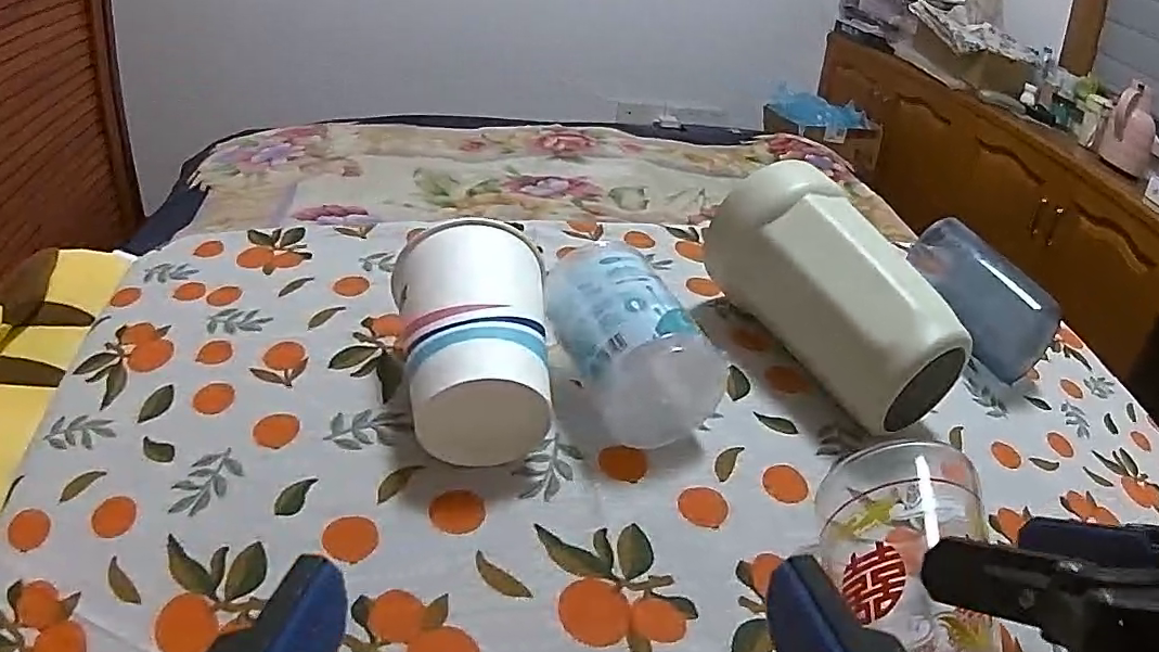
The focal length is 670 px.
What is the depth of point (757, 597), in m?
0.23
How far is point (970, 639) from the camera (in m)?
0.16
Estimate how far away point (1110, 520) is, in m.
0.27
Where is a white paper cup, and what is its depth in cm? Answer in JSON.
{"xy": [466, 288], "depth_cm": 25.5}
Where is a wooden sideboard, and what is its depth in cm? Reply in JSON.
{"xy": [996, 179], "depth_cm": 141.5}
